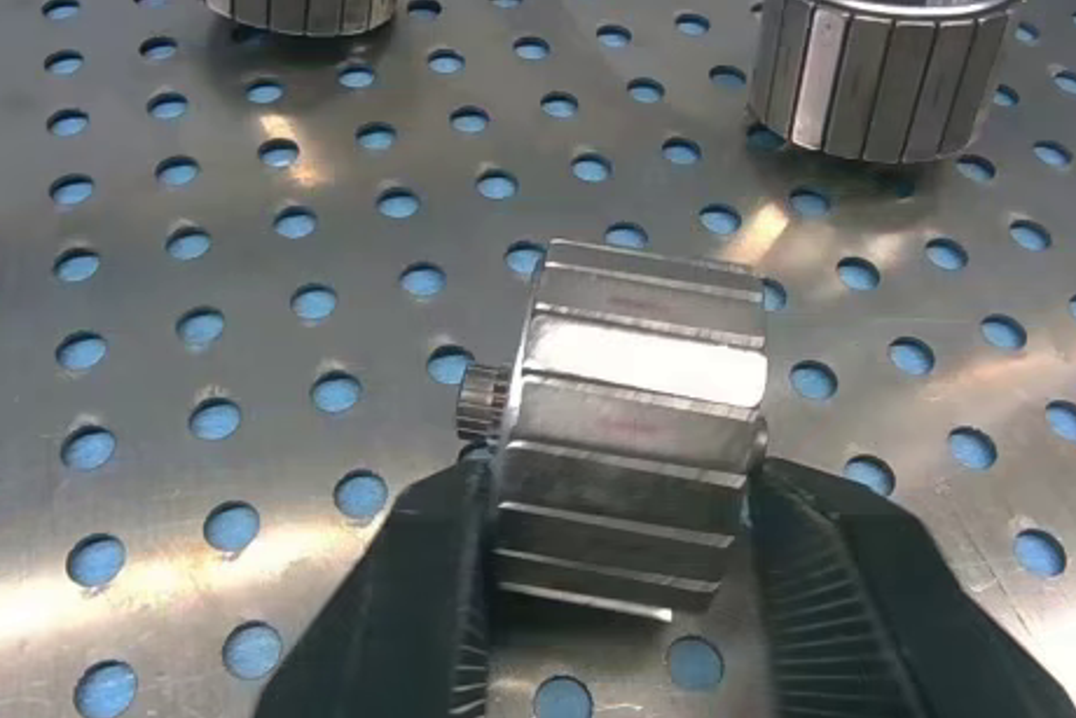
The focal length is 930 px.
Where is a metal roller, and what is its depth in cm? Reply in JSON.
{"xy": [887, 22], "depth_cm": 14.8}
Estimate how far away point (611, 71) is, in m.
0.183
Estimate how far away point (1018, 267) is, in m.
0.157
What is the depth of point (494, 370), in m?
0.105
